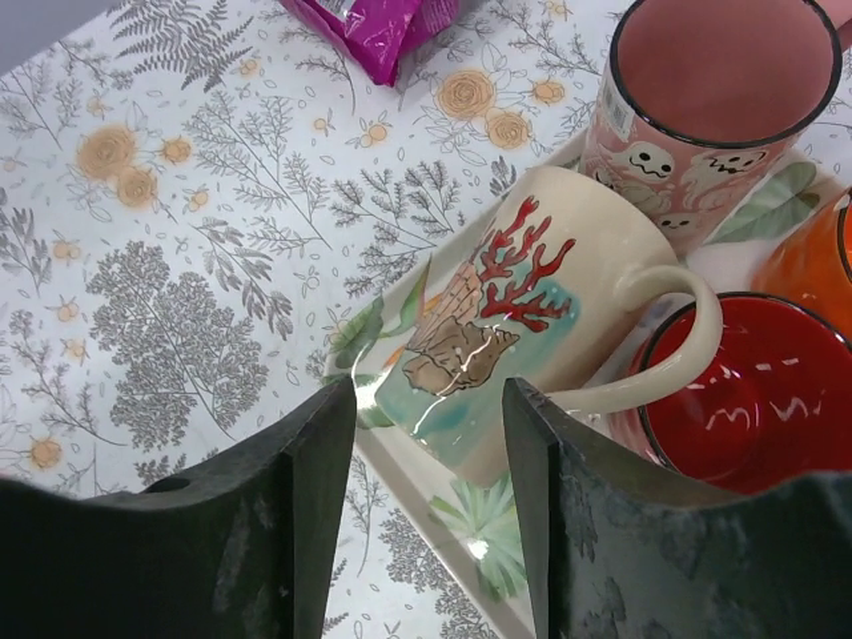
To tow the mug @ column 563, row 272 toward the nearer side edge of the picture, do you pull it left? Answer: No
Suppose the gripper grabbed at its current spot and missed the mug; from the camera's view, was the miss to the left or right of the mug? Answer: Left
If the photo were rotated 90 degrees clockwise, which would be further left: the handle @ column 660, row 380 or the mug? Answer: The handle
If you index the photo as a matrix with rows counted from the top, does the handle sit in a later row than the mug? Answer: Yes
